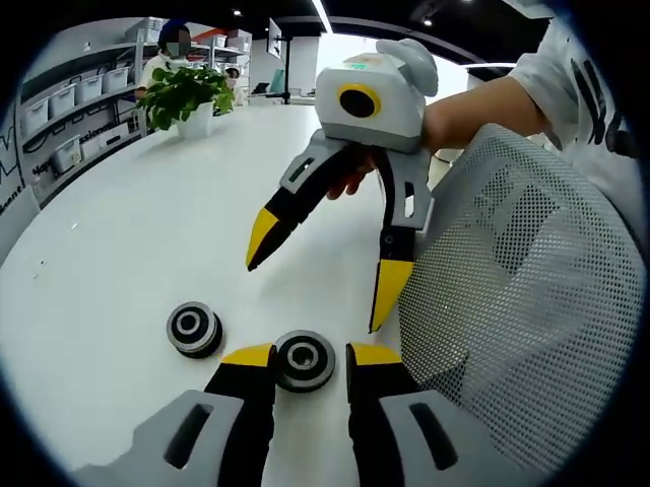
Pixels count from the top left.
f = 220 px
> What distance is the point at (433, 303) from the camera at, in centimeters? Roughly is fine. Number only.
18
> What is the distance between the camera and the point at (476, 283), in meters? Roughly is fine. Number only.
0.14
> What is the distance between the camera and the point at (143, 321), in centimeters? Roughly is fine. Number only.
13
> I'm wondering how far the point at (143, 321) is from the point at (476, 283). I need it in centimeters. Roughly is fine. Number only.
29
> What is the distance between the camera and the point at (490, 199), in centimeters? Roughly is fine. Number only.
15
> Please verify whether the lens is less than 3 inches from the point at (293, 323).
no
